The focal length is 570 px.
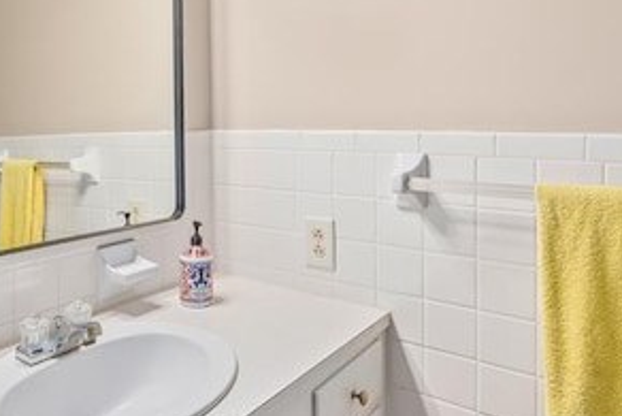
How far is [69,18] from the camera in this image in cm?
111

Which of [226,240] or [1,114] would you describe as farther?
[226,240]

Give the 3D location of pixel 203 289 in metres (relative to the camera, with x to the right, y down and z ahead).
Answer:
(-0.25, 0.17, 1.28)

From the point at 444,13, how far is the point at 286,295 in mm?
700

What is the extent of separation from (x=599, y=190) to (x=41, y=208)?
3.24 ft

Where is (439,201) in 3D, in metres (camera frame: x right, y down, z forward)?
(0.24, -0.02, 1.24)

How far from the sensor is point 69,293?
112 cm

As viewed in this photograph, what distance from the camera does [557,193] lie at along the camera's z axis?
1.06 metres

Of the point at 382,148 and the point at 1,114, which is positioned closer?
the point at 1,114

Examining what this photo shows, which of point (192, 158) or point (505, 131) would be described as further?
point (192, 158)

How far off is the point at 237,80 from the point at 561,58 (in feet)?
2.32

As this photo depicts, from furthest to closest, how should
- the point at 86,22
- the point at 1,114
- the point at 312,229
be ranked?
the point at 312,229, the point at 86,22, the point at 1,114

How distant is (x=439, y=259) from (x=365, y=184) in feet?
0.69

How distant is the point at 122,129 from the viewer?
1261 millimetres

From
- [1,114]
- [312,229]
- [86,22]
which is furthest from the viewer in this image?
[312,229]

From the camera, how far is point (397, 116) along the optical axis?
49.4 inches

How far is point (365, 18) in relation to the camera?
1251 mm

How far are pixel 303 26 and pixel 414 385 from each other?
0.81m

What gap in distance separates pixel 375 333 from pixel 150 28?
85cm

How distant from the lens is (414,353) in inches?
51.5

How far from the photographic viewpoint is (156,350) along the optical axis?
1096 mm

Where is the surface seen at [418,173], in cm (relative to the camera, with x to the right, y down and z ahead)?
(20, -8, 123)

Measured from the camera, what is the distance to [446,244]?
4.06 ft
